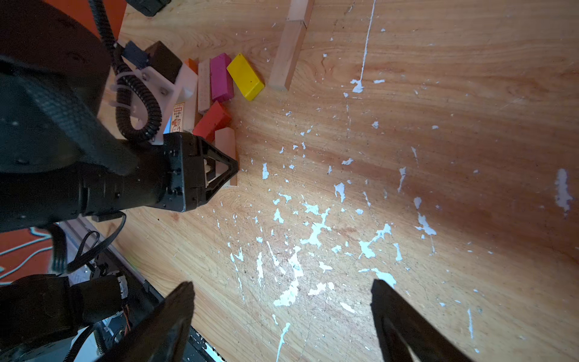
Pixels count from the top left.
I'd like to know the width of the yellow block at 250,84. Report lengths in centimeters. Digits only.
3.0
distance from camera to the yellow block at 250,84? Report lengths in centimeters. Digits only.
27.0
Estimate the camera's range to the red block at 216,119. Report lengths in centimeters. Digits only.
29.0
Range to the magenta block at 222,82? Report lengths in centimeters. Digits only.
29.4
